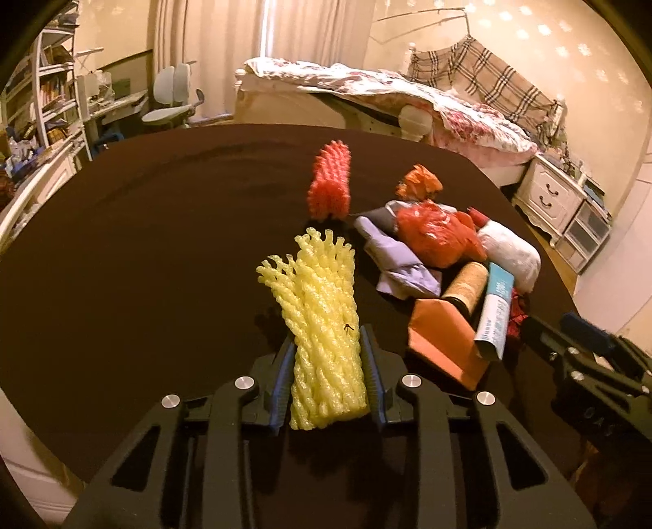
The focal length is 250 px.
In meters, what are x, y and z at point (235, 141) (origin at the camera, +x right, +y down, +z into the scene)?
(-0.134, -0.194, 0.311)

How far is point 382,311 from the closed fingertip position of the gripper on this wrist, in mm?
42

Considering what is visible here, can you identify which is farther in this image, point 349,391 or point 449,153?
point 449,153

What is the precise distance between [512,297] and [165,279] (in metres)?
0.245

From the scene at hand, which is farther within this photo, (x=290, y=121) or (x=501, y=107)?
(x=501, y=107)

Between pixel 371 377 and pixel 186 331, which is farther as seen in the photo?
pixel 186 331

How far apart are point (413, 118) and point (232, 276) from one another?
62.2 centimetres

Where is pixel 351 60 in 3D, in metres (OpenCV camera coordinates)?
(0.300, -2.670, 2.257)

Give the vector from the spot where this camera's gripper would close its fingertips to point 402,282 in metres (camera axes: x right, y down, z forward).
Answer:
(0.047, -0.029, 0.020)

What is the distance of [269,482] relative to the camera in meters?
0.081

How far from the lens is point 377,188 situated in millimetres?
253

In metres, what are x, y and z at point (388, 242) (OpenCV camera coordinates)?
(0.040, -0.021, 0.161)

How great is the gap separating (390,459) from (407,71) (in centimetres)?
327.2

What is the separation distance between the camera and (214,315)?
0.135 meters

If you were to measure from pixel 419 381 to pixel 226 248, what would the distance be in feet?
0.500

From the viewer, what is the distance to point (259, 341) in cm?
12.9

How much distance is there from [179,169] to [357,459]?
1.078 feet

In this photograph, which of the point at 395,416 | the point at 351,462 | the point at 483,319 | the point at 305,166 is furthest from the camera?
the point at 305,166

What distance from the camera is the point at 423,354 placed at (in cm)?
12.2

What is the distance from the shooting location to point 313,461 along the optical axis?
0.091 meters

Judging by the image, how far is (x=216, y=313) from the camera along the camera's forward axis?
0.136 metres

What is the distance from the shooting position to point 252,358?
122 millimetres

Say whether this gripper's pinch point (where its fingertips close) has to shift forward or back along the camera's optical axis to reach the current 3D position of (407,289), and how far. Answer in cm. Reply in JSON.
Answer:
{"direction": "forward", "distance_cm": 2.1}

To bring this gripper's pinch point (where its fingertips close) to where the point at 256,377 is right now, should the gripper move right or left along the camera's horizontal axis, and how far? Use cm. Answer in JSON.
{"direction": "left", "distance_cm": 2.5}

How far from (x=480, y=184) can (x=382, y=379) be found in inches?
14.36

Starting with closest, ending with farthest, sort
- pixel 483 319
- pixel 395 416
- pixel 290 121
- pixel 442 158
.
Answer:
pixel 395 416 < pixel 483 319 < pixel 442 158 < pixel 290 121

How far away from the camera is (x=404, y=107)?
0.528m
